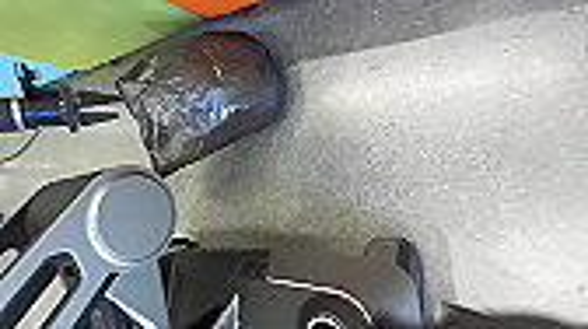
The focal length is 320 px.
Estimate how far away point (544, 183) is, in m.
0.478
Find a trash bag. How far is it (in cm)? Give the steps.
Pixel: (201, 89)
Opposite edges: (141, 123), (270, 61)
Size in pixels = √((270 − 141)² + (123 − 61)²) = 143 px
True size ≈ 28.4 cm
Distance from the camera = focal length × true size / size in pixels = 320 × 28.4 / 143 = 63.6 cm
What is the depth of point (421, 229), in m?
0.569
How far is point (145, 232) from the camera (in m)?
0.378
